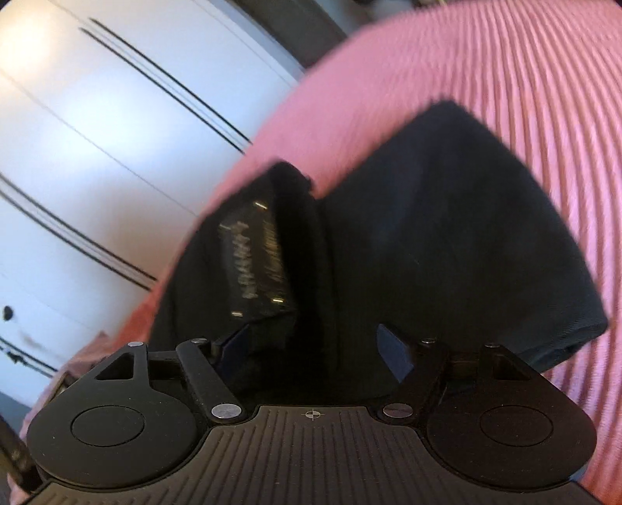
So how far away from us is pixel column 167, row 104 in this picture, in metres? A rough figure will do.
Roughly 1.08 metres.
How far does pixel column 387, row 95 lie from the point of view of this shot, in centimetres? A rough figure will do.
Roughly 32 centimetres.
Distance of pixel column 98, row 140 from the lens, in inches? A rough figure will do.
Roughly 38 inches.
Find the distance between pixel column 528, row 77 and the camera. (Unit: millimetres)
Roughly 182 millimetres.
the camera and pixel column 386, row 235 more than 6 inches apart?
Yep.
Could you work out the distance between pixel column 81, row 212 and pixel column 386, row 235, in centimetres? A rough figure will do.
Roughly 143 centimetres.
